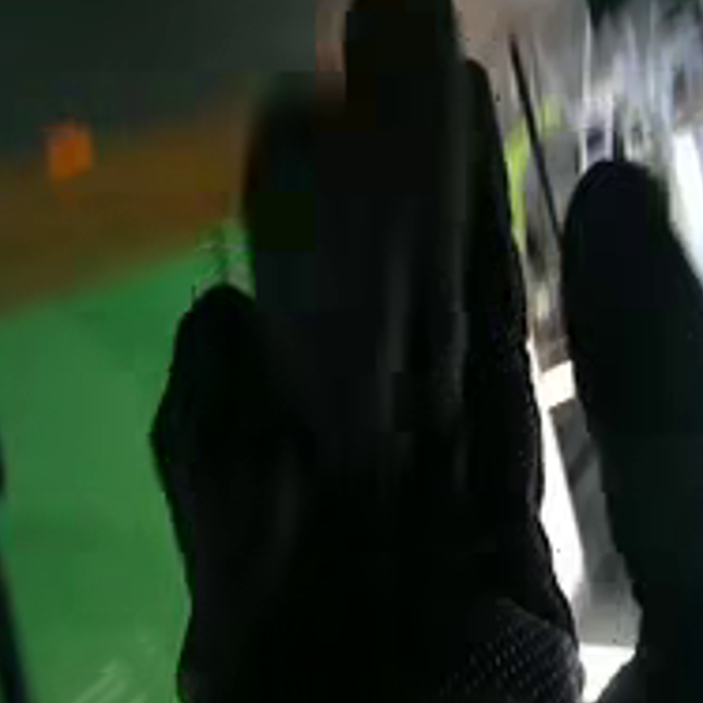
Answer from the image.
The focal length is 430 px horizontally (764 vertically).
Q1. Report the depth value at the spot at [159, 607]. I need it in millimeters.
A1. 1084 mm

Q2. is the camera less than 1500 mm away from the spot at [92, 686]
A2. yep

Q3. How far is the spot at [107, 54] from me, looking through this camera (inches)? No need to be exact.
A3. 9 in

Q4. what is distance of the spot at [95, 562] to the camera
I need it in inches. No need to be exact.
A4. 40 in

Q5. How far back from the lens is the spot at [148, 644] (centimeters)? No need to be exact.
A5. 105 cm

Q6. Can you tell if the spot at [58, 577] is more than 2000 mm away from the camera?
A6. nope

